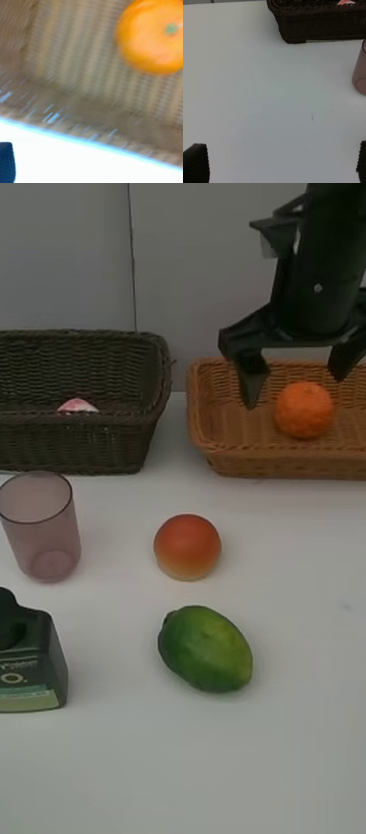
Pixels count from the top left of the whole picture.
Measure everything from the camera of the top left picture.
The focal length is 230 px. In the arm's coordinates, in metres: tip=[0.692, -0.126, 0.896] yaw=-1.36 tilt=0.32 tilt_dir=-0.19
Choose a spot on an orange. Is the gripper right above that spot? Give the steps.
Orange: at (158, 36)
Going straight down, the gripper lands at: (82, 113)
Error right in the picture ≈ 0.066 m
Error up in the picture ≈ 0.070 m
Picture right, in the arm's axes = (cos(yaw), sin(yaw)) = (cos(-1.36), sin(-1.36)) = (0.209, -0.978)
Picture up, in the arm's axes = (-sin(yaw), cos(yaw)) = (0.978, 0.209)
Move = error right × picture right + error up × picture up = 0.066 × (0.209, -0.978) + 0.070 × (0.978, 0.209) = (0.082, -0.050) m
Target = tip + move = (0.692, -0.126) + (0.082, -0.050) = (0.774, -0.176) m
Length of the move = √(0.082² + (-0.050)²) = 0.096 m
Lined up (within 0.02 m)? 0.096 ≥ 0.02, so no
